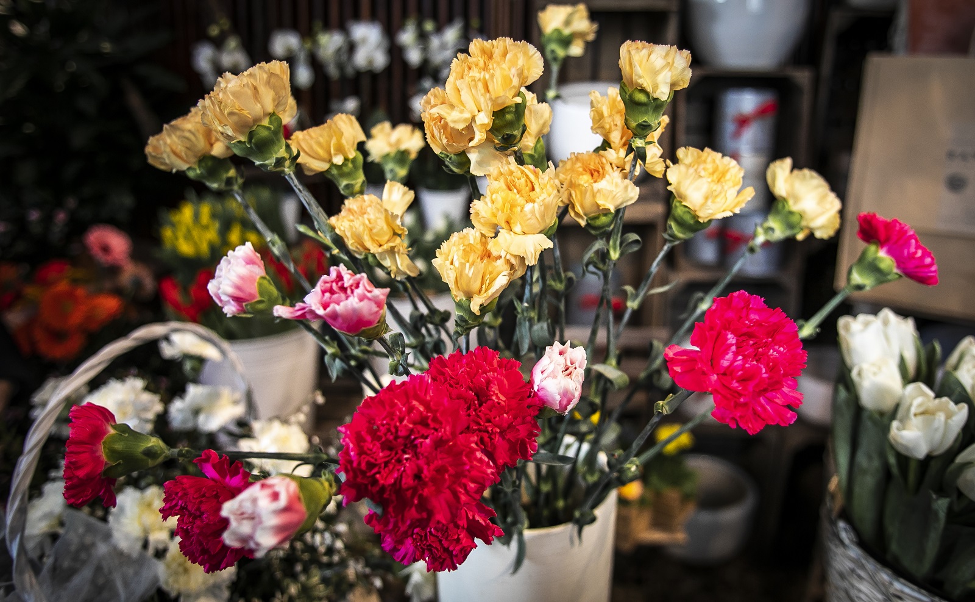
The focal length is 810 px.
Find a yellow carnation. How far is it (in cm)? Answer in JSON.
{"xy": [519, 209], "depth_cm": 40.7}
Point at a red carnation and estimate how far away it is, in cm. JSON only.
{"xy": [418, 473], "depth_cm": 36.6}
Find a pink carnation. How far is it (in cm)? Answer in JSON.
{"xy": [743, 362], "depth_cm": 39.8}
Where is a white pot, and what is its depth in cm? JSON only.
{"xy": [272, 372], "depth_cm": 89.3}
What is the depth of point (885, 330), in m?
0.62
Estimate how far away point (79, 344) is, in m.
1.09
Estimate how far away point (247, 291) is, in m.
0.45
